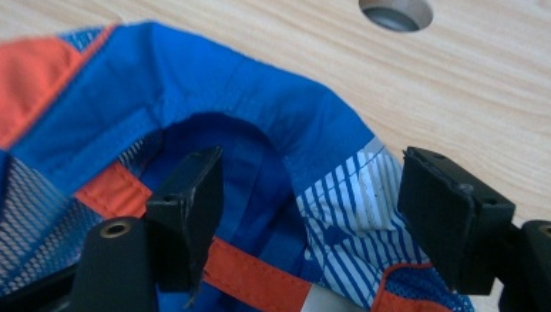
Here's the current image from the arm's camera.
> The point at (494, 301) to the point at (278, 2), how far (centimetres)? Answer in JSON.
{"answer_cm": 19.3}
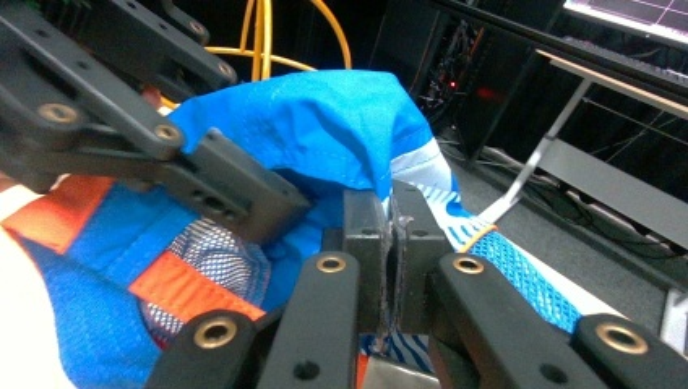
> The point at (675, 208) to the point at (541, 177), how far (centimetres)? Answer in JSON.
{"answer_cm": 72.7}
